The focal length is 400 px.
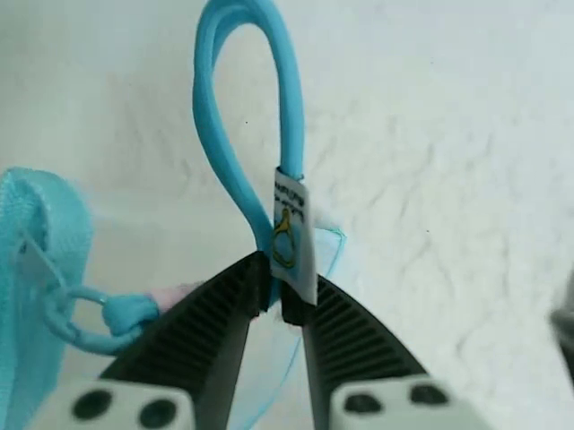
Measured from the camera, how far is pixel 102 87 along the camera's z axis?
313 mm

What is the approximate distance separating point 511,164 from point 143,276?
0.882 feet

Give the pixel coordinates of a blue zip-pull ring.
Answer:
[100, 317]

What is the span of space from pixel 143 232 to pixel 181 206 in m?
0.04

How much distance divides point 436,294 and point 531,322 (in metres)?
0.06

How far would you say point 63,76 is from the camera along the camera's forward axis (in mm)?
319

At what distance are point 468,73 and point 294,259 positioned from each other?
0.722 ft

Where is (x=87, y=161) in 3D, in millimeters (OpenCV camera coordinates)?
(-161, -41, 313)

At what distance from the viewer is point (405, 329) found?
0.886 ft

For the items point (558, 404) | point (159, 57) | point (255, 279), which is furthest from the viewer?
point (159, 57)

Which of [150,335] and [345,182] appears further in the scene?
[345,182]

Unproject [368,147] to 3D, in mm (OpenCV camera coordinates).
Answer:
(50, -47, 277)

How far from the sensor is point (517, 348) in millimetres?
257

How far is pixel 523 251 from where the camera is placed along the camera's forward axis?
259 mm

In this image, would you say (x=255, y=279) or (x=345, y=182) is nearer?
(x=255, y=279)

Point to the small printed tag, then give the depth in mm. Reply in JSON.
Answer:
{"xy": [291, 233], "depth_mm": 111}

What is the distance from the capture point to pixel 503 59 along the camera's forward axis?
265mm

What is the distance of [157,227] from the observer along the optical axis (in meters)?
0.30

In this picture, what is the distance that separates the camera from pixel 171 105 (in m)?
0.30
